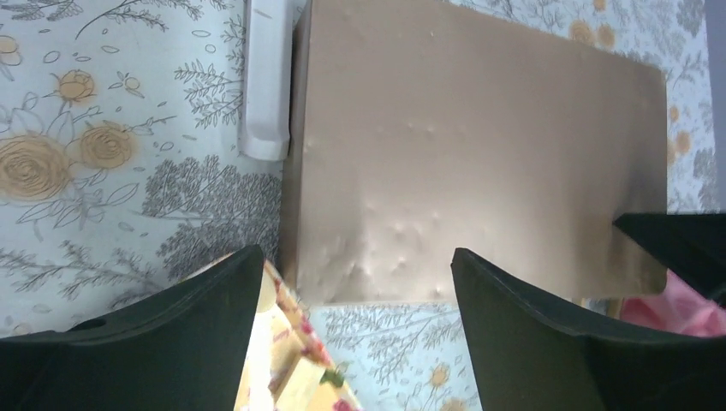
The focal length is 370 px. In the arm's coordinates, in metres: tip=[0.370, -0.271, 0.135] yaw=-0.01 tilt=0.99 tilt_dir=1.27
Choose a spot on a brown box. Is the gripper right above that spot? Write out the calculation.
Brown box: at (477, 128)
Spot straight below the gripper: (316, 249)
Error right in the image ~ 0.110 m
Error up in the image ~ 0.081 m
Image right, in the arm's axes = (cos(yaw), sin(yaw)) = (cos(-0.01), sin(-0.01)) = (1.000, -0.010)
Image up, in the arm's axes = (-sin(yaw), cos(yaw)) = (0.010, 1.000)
Move = error right * image right + error up * image up = 0.110 * (1.000, -0.010) + 0.081 * (0.010, 1.000) = (0.111, 0.080) m
New position = tip + move = (0.370, -0.271) + (0.111, 0.080) = (0.481, -0.191) m
Length of the move = sqrt(0.111**2 + 0.080**2) = 0.137 m
Lined up (within 0.02 m)? 0.137 >= 0.02, so no
